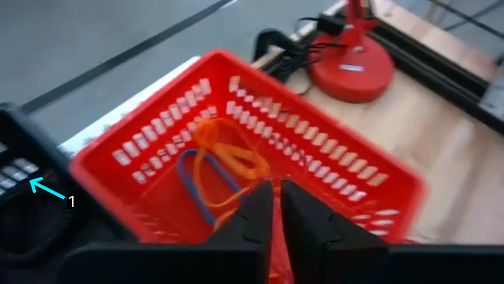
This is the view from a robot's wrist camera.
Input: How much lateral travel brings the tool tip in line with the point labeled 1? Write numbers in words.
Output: left fifteen centimetres
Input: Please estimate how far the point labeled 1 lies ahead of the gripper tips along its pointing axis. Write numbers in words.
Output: five centimetres
